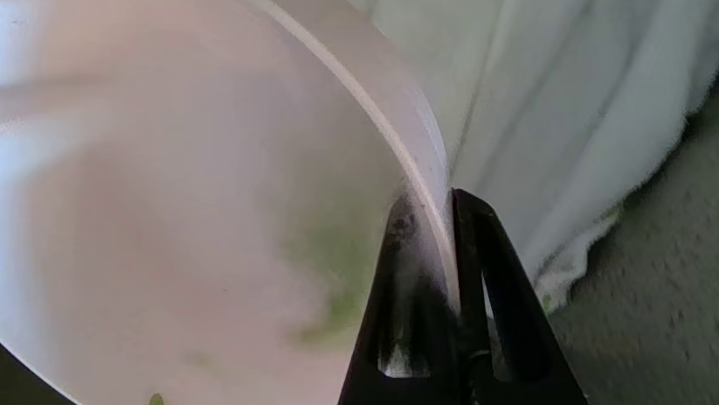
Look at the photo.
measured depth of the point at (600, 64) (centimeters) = 29
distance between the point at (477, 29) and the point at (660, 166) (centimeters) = 13
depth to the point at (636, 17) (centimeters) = 27
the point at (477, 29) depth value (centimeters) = 30
